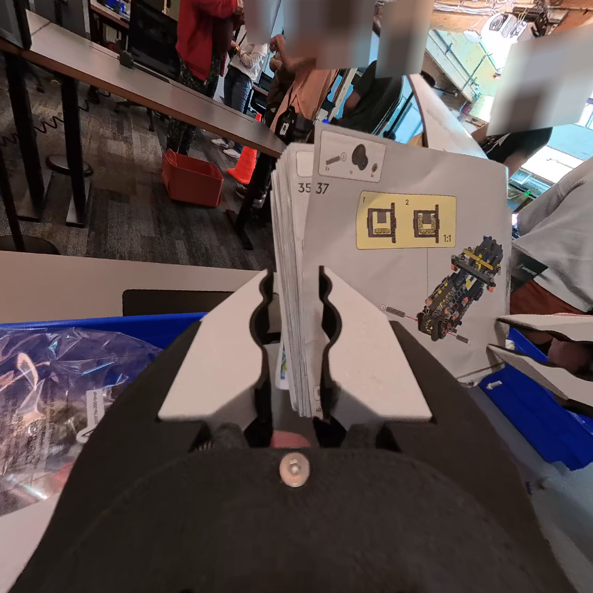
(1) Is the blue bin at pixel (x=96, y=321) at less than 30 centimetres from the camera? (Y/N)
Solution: Y
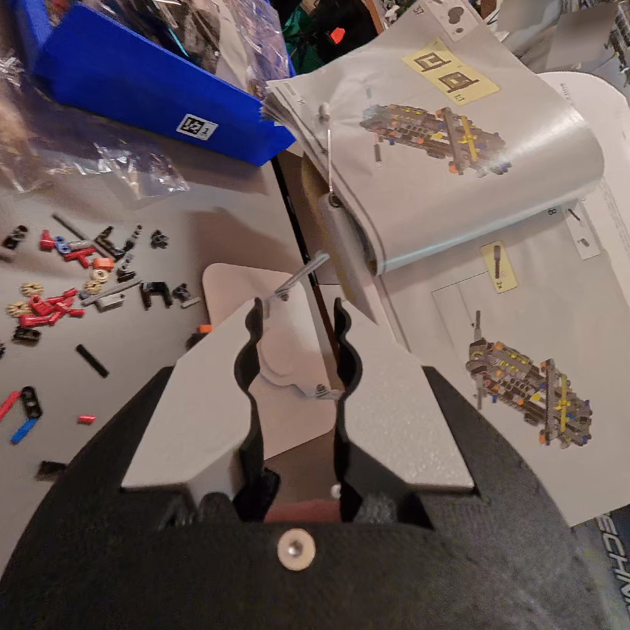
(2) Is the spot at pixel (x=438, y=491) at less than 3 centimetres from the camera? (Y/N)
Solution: N
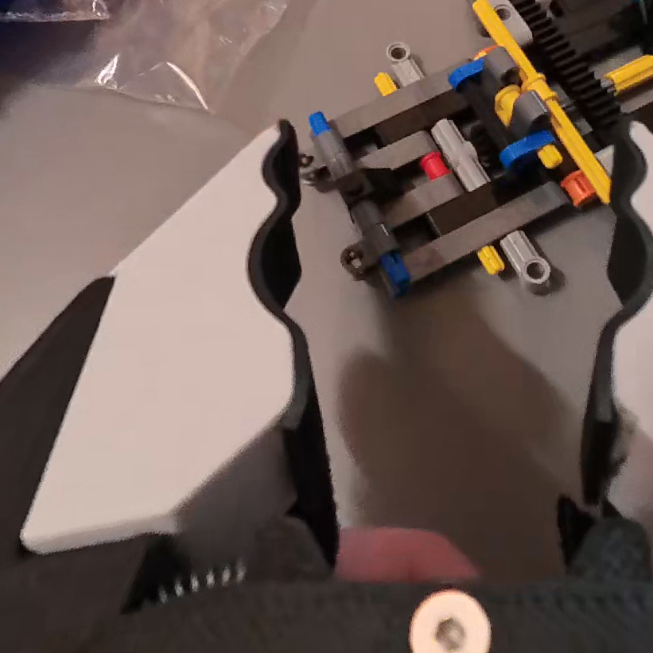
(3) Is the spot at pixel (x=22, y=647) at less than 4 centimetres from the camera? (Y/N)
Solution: N
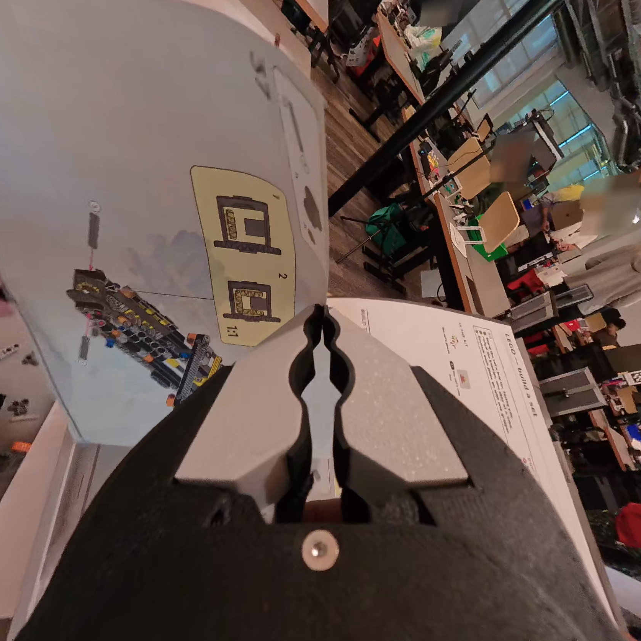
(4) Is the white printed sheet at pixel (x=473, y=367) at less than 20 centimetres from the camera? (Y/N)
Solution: N
